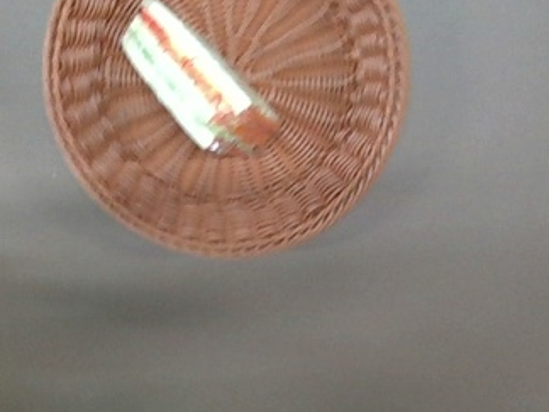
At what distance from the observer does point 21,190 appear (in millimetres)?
604

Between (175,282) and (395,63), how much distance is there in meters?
0.29

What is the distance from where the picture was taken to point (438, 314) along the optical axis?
65.8 cm

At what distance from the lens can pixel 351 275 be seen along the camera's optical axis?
2.106 feet

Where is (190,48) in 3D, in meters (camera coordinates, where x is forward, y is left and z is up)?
(0.498, 0.063, 0.117)

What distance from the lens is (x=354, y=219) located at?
0.63 m

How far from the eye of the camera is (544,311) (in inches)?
26.07

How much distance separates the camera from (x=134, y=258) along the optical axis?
626 mm

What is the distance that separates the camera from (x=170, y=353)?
0.66 metres

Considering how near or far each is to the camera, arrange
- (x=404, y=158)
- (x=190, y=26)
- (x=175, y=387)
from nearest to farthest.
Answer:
(x=190, y=26)
(x=404, y=158)
(x=175, y=387)

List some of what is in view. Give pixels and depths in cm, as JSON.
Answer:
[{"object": "reddish-brown wicker basket", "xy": [304, 204], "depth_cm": 58.3}, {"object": "sandwich", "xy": [200, 75], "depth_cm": 48.5}]

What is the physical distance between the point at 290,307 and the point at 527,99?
29.2 cm

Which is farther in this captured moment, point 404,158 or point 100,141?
point 404,158

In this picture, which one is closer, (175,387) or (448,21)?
(448,21)

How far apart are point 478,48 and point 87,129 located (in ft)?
1.14

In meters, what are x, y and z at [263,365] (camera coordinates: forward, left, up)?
(0.663, 0.011, -0.163)

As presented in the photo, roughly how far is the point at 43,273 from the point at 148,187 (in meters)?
0.14

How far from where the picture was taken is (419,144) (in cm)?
61.2
